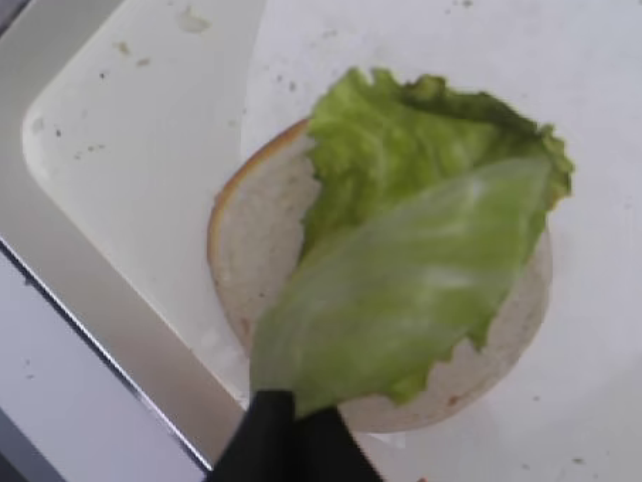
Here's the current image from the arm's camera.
Input: What's the depth to pixel x=170, y=400?
Output: 0.204 m
Input: What's the distance between pixel x=608, y=13 and pixel x=638, y=376?
Output: 0.100 m
Input: What distance is pixel x=216, y=299 from the camera at?
Output: 0.215 m
Input: I'd like to know the distance between pixel x=549, y=472 and pixel x=216, y=299.
Output: 0.113 m
Input: Judge whether pixel x=359, y=421 lies more than 0.1 m away from the camera. Reply YES or NO.
Output: YES
